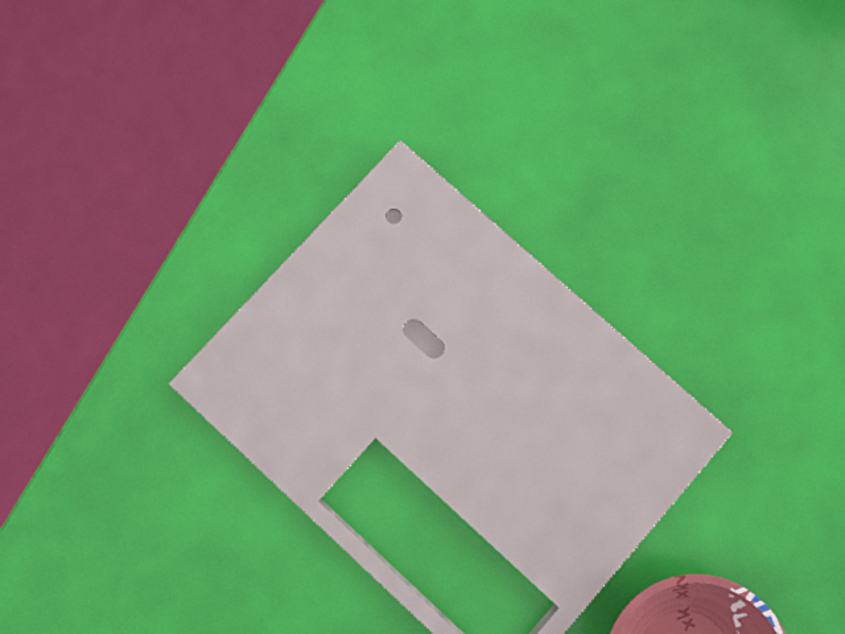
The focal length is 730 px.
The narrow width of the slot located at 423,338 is 1 cm.
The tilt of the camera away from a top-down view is 7°.
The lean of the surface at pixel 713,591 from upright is 41°.
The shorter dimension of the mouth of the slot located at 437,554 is 4 cm.
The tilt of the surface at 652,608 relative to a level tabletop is 47°.
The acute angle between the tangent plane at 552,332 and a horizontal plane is 0°.
